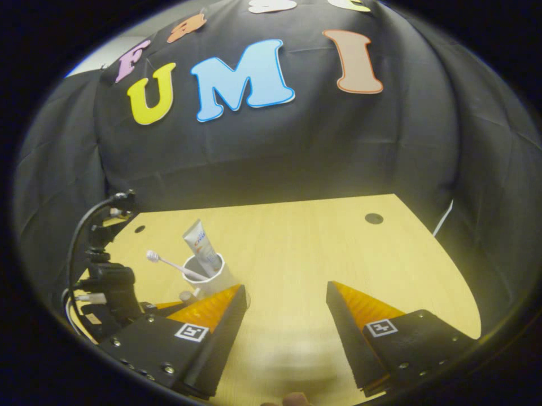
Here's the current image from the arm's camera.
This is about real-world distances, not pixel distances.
What's the spatial distance between the spot at 166,155 and the spot at 305,211? No need to be exact. Answer in a sentence. Answer: The estimated distance from the spot at 305,211 to the spot at 166,155 is 623 mm.
So how far away from us is the spot at 424,150 in this picture? No need to be exact. Answer in a sentence. Answer: The range from the camera to the spot at 424,150 is 419 mm.
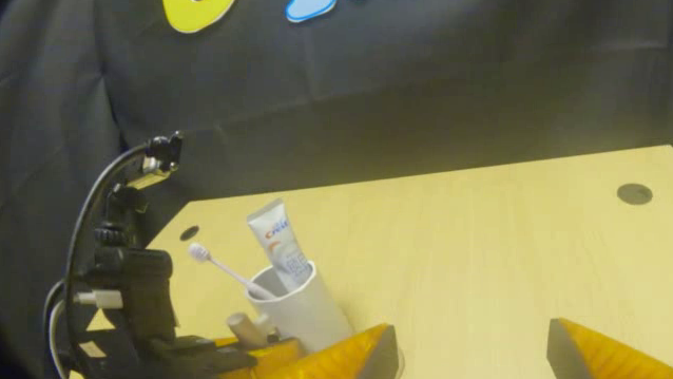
What's the spatial distance between the cup at 304,310 and the spot at 492,348? No need to be exact. Answer in a sentence. Answer: The estimated distance from the spot at 492,348 to the cup at 304,310 is 176 mm.
So how far away from us is the cup at 304,310 in this picture? No need to be exact. Answer in a sentence. Answer: The range from the camera to the cup at 304,310 is 291 mm.
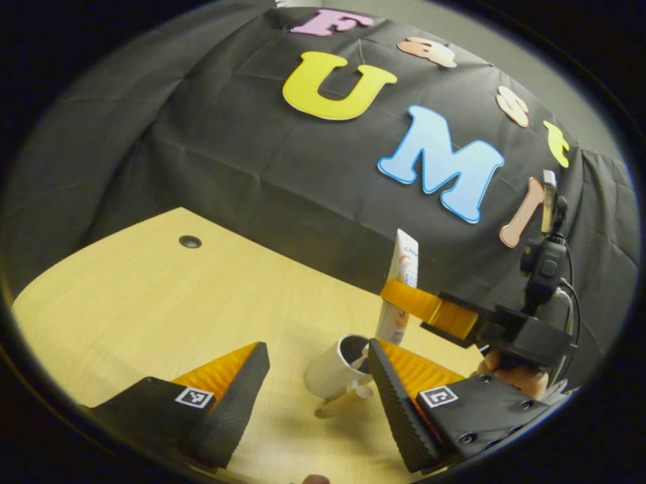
What's the spatial distance between the spot at 367,212 and the spot at 239,224? No need to be exact. Answer in a sentence. Answer: The estimated distance from the spot at 239,224 to the spot at 367,212 is 405 mm.
So how far away from us is the round white cup at 336,368 in this picture? No need to be exact. Answer in a sentence. Answer: The range from the camera to the round white cup at 336,368 is 229 mm.
